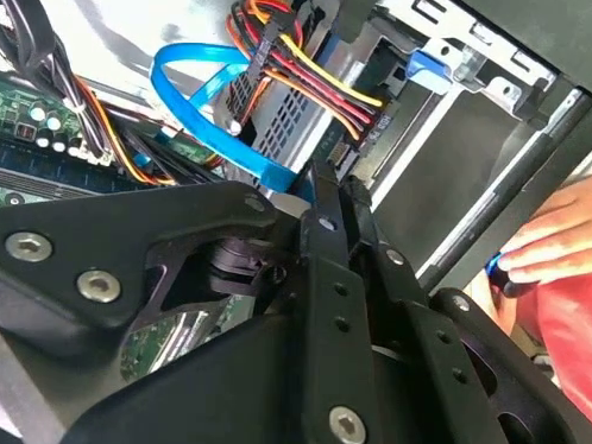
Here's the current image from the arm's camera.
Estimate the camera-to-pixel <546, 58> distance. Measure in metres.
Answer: 0.162 m
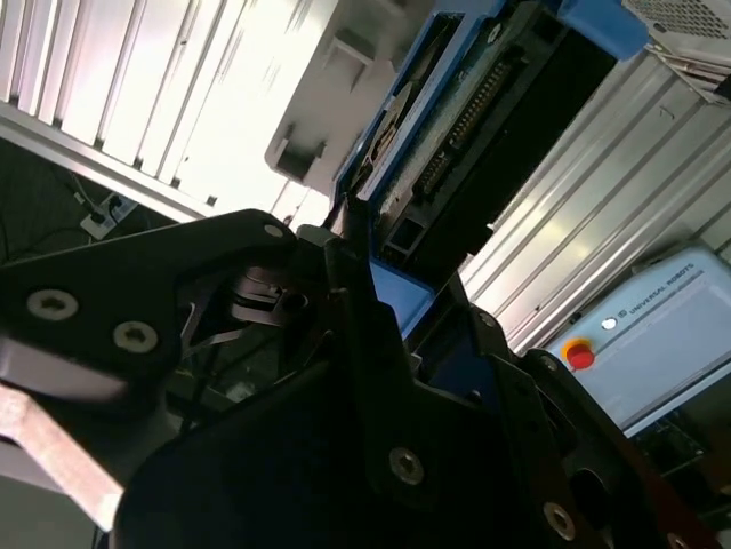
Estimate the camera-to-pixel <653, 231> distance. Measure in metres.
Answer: 0.501 m
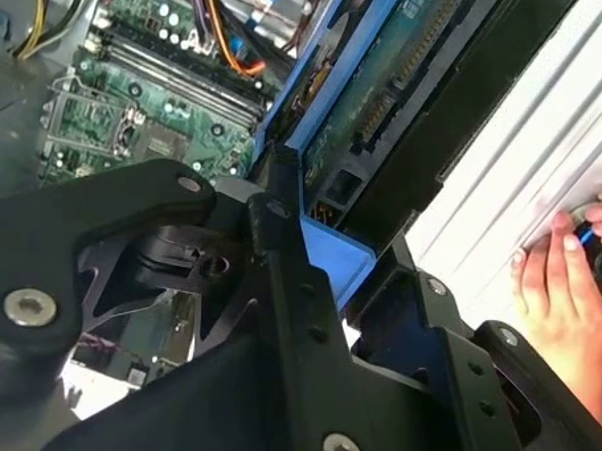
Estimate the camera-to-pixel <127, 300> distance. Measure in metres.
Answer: 0.106 m
